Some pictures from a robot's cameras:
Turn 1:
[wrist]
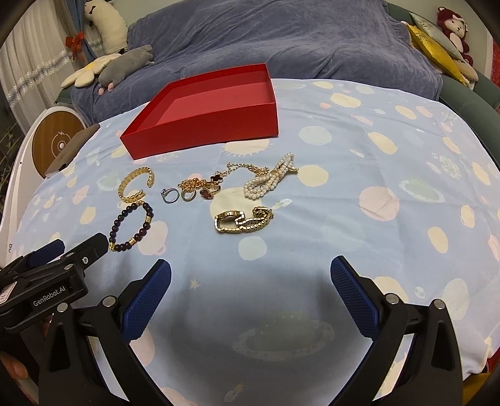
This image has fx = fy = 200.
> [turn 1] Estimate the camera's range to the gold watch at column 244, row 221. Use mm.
177
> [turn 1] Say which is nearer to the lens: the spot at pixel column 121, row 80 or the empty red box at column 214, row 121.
empty red box at column 214, row 121
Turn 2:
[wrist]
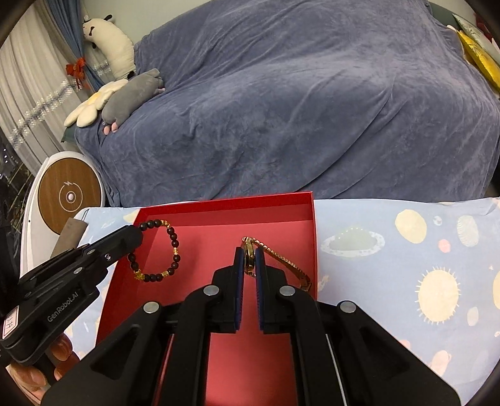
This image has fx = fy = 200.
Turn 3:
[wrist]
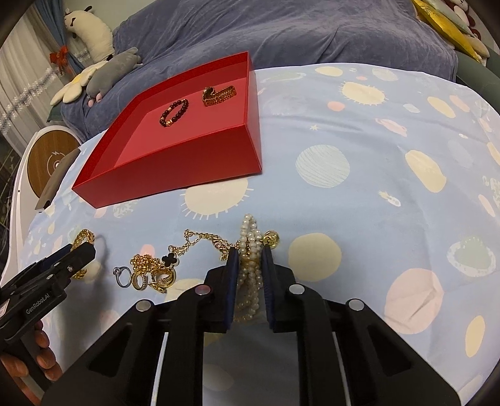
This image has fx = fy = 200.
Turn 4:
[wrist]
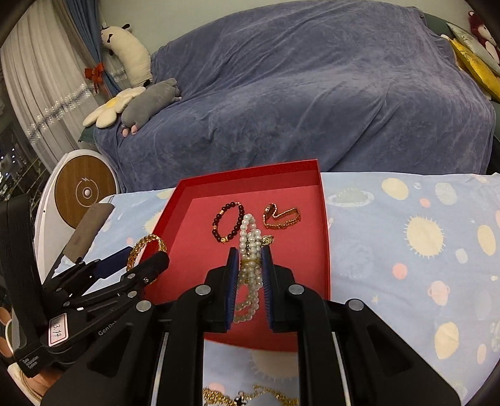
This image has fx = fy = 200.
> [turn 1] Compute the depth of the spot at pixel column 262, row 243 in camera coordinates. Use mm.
167
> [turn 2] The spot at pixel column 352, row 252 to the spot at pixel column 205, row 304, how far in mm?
172
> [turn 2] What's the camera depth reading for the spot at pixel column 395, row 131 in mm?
460
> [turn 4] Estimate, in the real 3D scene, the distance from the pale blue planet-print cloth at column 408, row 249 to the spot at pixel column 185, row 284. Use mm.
299
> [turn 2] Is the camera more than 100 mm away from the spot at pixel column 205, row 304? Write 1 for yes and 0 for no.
0
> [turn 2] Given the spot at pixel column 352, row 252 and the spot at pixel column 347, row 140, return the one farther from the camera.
spot at pixel column 347, row 140
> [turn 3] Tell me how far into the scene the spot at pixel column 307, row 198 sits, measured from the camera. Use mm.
143
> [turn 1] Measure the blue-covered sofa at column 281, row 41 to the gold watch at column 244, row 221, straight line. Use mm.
1032
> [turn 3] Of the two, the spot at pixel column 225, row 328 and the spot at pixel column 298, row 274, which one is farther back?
spot at pixel column 298, row 274
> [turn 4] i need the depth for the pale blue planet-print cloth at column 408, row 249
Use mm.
180
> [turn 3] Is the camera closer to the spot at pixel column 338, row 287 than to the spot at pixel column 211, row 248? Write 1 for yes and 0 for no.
1
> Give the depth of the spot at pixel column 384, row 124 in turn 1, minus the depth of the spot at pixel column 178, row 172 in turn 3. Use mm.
91
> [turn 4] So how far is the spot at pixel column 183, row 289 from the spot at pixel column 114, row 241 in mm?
244
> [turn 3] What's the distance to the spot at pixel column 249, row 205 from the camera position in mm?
153
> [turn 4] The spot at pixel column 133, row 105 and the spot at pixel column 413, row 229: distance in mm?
1319
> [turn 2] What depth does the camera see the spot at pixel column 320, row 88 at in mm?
482
